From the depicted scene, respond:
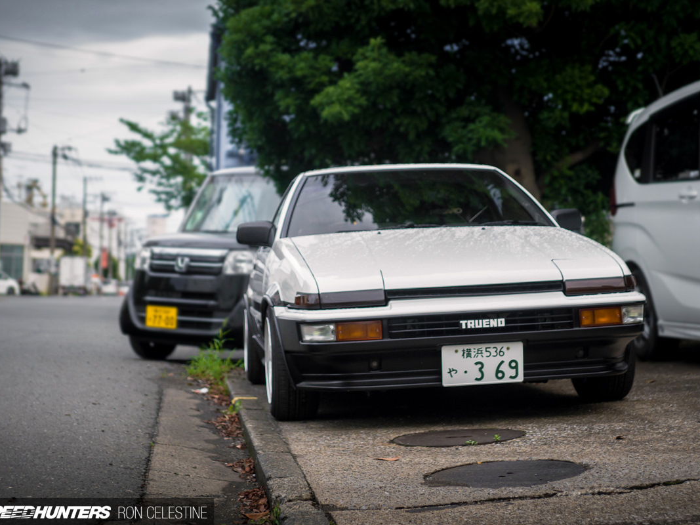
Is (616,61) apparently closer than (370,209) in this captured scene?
No

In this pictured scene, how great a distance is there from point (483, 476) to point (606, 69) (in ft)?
26.9

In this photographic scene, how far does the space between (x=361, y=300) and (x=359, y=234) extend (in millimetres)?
915

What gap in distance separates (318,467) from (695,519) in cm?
161

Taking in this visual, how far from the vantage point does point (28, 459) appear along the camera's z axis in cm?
418

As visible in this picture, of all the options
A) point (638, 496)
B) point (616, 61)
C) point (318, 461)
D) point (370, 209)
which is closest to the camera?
point (638, 496)

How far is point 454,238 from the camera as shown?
499cm

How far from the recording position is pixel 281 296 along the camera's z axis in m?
4.71

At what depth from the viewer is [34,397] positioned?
6043 millimetres

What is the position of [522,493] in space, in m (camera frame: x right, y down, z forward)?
(0.64, 0.86, 3.22)

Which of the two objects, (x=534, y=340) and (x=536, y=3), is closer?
(x=534, y=340)

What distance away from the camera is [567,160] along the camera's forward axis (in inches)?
438

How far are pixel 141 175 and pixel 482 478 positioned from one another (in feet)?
97.7

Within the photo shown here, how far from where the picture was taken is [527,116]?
37.3 ft

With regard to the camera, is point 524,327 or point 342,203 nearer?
point 524,327

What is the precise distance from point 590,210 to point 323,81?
3936mm

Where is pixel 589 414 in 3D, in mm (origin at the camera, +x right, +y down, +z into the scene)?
(1326, 841, 4815)

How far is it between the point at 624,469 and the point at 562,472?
25 centimetres

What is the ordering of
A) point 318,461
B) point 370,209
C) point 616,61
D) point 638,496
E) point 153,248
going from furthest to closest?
1. point 616,61
2. point 153,248
3. point 370,209
4. point 318,461
5. point 638,496

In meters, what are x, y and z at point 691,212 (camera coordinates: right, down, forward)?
(2.47, -0.36, 6.26)

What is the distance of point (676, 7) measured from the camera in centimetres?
946

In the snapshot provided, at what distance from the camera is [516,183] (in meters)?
5.87

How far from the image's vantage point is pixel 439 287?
14.4 ft
